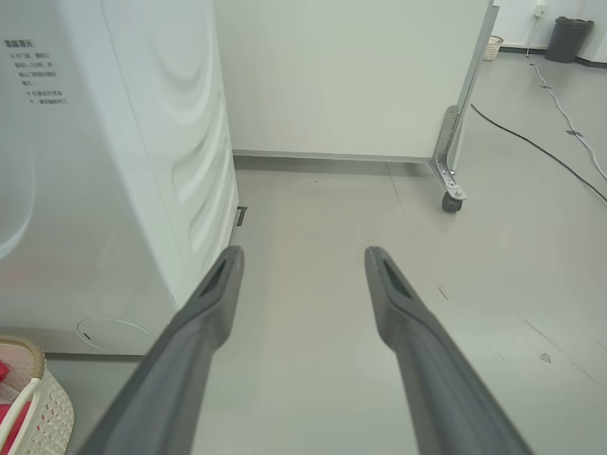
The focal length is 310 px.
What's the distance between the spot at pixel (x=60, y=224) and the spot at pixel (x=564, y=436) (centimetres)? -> 70 cm
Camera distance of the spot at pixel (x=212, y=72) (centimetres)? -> 58 cm
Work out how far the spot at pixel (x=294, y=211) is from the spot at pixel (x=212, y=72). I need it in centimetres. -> 40 cm
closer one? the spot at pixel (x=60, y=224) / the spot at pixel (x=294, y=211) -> the spot at pixel (x=60, y=224)
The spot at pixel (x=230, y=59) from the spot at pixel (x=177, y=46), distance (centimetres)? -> 41 cm
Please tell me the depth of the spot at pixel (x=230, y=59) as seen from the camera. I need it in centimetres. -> 77 cm
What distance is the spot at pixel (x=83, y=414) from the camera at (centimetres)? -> 42 cm
